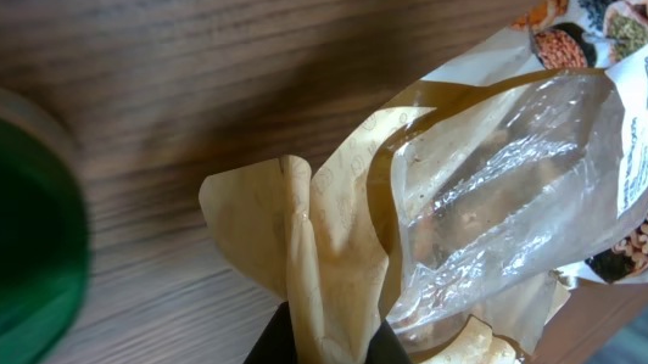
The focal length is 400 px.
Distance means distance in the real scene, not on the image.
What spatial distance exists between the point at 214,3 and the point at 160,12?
23 millimetres

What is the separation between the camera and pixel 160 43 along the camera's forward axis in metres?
0.164

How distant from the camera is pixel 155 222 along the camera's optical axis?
182 millimetres

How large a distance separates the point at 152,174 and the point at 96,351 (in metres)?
0.088

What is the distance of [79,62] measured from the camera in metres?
0.151

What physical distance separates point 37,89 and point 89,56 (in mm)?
22

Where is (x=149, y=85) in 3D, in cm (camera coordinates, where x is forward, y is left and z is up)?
(16.6, 7.3, 4.0)

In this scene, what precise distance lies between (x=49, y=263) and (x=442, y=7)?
241mm

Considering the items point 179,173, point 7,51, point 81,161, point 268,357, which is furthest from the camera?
point 179,173

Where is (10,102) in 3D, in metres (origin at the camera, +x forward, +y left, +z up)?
(0.144, 0.113, 0.028)

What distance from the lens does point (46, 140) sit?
152 millimetres

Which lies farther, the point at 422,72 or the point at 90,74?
the point at 422,72

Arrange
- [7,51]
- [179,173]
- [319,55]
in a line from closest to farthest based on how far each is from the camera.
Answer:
[7,51] → [179,173] → [319,55]

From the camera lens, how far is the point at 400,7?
22.0 cm

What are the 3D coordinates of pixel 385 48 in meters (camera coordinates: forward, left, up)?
(0.222, -0.035, 0.075)

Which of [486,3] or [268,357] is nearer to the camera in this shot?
[268,357]

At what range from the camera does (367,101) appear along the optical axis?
22.6cm

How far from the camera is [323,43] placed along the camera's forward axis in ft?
0.662

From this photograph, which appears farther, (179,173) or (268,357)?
(179,173)

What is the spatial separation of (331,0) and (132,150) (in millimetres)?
119

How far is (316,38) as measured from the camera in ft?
0.652

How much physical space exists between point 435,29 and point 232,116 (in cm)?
13.6

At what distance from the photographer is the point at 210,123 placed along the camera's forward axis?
18.3cm
